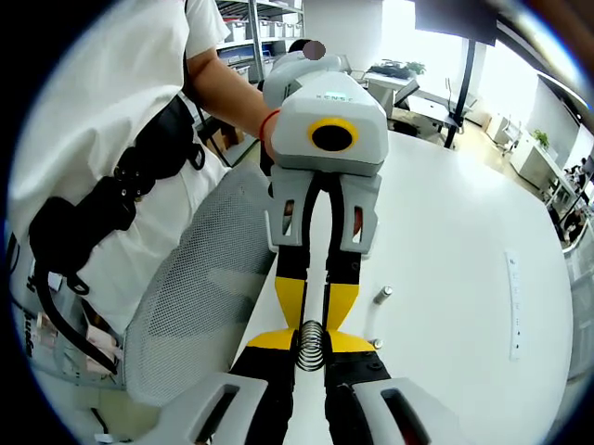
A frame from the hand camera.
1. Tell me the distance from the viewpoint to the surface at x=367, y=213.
Around 13.6 cm.
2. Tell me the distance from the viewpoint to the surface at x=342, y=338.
Around 9.5 cm.
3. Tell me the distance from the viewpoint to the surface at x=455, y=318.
Around 26.8 cm.
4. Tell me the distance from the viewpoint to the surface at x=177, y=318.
Around 22.7 cm.
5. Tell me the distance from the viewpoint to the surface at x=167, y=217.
Around 17.2 cm.
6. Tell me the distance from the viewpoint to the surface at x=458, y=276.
Around 31.2 cm.
